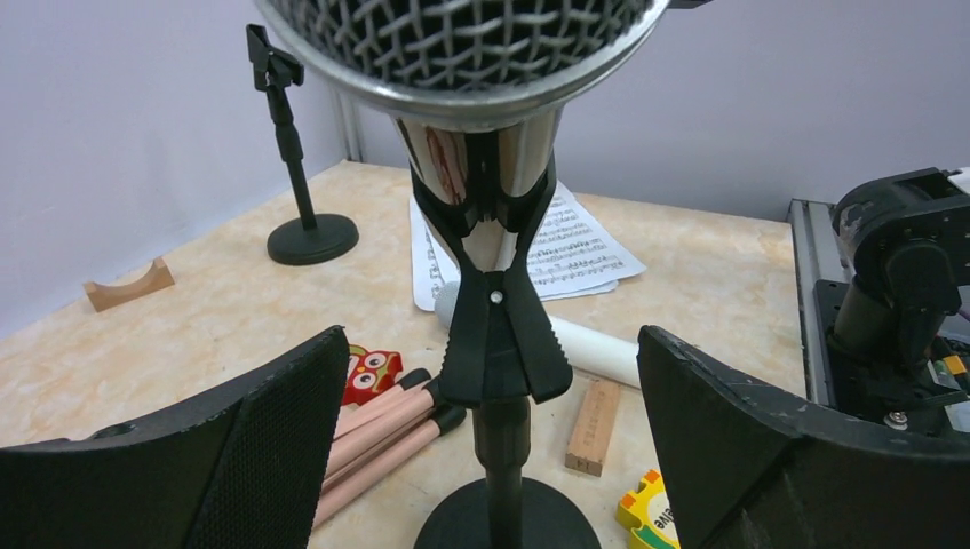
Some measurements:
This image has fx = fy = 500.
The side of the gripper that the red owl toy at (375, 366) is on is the left.
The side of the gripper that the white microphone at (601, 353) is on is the right.
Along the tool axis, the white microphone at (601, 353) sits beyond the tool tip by 0.12 m.
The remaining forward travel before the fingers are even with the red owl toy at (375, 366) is 0.12 m.
